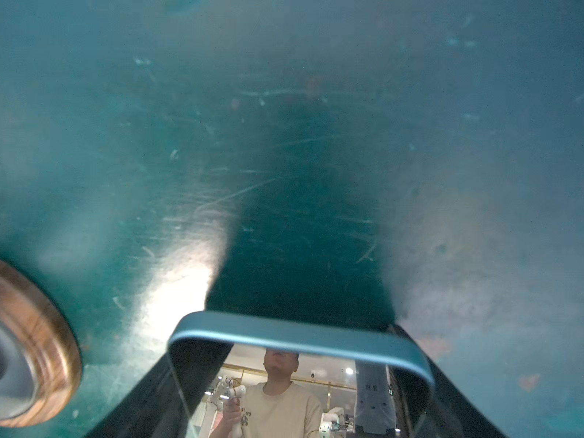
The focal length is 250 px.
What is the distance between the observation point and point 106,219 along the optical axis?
9.1 cm

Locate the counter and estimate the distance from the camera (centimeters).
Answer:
[275,114], 7.3 centimeters

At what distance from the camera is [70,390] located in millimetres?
119

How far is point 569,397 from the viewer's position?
0.104 m

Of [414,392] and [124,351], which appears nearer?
[414,392]

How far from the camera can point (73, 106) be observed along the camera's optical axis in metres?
0.076

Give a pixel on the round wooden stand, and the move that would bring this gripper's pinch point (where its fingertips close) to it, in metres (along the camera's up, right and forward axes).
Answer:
[10,333], offset (0.000, -0.111, 0.003)

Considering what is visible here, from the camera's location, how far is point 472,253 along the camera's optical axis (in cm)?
8.5

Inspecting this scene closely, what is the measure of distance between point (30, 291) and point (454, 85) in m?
0.167

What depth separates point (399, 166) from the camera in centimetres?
7.6

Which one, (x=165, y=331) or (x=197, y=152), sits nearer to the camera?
(x=197, y=152)

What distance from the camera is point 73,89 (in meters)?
0.075

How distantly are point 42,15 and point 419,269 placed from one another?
14.1cm

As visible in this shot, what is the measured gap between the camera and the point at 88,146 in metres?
0.081

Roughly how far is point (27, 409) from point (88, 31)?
154 millimetres

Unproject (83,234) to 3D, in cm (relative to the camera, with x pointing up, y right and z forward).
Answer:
(-0.5, -8.1, 9.4)

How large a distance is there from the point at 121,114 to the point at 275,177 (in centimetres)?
5.4

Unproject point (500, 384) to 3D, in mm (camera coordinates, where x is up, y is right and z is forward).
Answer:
(-61, 82, 104)

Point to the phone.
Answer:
[297, 333]

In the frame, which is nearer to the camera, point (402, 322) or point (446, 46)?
point (446, 46)
